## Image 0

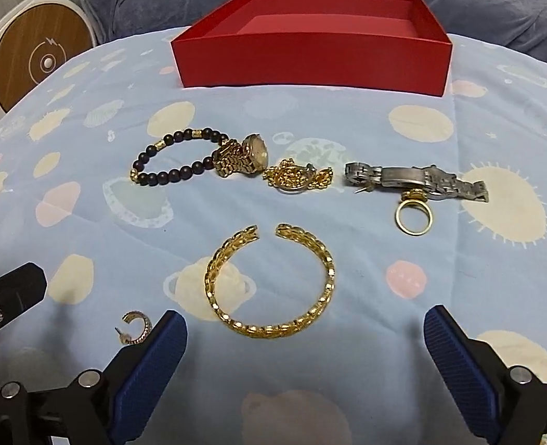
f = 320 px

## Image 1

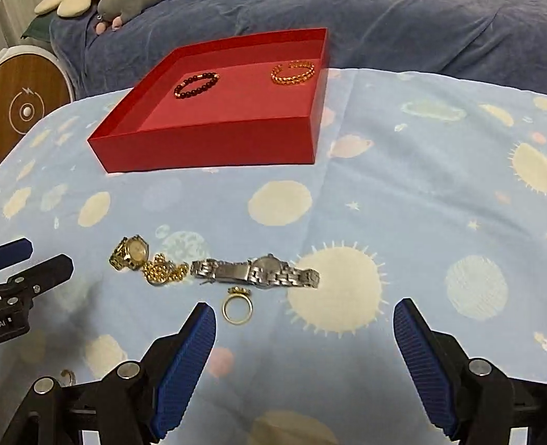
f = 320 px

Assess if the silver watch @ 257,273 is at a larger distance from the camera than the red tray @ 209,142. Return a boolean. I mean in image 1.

False

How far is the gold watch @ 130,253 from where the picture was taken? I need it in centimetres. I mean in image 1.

23.2 centimetres, roughly.

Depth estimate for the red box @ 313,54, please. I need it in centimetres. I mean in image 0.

About 22.9 centimetres from the camera.

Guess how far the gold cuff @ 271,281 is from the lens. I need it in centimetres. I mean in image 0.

I'd say 14.7 centimetres.

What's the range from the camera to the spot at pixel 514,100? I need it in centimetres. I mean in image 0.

It's roughly 21.3 centimetres from the lens.

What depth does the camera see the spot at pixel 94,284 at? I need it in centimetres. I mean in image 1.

23.7 centimetres.

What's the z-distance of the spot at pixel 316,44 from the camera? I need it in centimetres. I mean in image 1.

About 39.7 centimetres.

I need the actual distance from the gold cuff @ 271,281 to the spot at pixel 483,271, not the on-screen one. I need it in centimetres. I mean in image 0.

The distance is about 10.4 centimetres.

